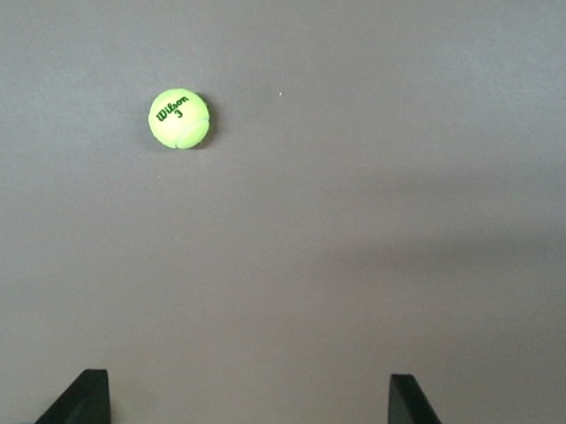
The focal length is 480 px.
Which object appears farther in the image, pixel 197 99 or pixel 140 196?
pixel 140 196

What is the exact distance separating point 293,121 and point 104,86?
233 millimetres

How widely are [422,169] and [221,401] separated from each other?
1.341ft

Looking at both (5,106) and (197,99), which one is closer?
(197,99)

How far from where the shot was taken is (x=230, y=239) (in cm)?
60.8

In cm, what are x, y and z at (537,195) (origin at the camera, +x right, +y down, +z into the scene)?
(32.4, -2.1, 60.5)

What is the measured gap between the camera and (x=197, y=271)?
2.015ft

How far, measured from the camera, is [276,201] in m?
0.601

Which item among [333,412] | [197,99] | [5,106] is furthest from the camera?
[333,412]

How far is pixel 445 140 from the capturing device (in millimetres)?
592

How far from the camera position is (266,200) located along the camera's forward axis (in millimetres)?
600

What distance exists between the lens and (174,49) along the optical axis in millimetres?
570

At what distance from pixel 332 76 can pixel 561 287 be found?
1.339 ft

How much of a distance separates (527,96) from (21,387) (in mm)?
765

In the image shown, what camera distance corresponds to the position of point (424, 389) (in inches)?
25.31

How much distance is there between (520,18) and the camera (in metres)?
0.572

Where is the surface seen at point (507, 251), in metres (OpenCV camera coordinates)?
(0.292, 0.052, 0.616)

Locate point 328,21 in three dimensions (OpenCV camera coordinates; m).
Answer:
(0.055, -0.226, 0.568)

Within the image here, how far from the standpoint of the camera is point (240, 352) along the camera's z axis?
63.3cm

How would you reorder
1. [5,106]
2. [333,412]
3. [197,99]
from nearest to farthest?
[197,99], [5,106], [333,412]

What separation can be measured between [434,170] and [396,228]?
86 mm

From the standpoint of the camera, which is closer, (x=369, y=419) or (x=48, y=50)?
(x=48, y=50)

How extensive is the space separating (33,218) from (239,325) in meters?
0.298
